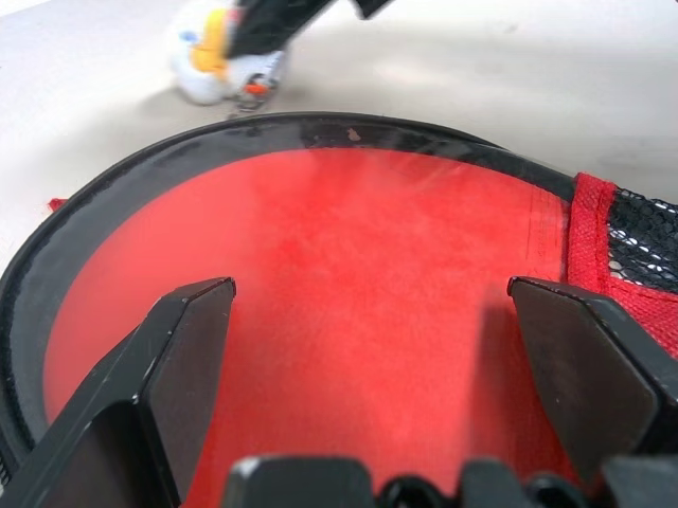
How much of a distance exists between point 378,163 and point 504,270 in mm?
62

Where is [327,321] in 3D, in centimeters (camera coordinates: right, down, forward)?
(-0.3, 1.6, 11.0)

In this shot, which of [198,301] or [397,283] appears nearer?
[198,301]

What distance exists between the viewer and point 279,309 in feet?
0.368

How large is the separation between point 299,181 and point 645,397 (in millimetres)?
117

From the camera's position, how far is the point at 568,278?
11.5 centimetres

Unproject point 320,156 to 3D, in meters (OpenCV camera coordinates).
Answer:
(-0.007, -0.039, 0.159)

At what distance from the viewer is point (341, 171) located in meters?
0.152

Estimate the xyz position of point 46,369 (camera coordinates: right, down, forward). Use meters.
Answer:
(-0.068, 0.026, 0.096)

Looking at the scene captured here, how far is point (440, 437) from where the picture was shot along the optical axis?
0.296ft

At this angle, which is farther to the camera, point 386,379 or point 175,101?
point 175,101

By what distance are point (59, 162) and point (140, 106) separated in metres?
0.057

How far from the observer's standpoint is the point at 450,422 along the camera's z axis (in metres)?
0.092

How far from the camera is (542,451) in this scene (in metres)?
0.086

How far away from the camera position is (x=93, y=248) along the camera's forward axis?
126 millimetres

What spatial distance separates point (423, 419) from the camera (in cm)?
9.3

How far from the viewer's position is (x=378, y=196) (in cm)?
14.3

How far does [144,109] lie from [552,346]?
0.222 meters

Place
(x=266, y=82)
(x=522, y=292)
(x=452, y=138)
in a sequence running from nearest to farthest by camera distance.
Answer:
(x=522, y=292) → (x=452, y=138) → (x=266, y=82)

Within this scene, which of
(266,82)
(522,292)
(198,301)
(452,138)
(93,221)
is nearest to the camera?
(198,301)

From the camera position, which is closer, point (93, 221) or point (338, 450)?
point (338, 450)

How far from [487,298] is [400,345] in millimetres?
28

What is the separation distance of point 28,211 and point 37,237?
0.201 feet
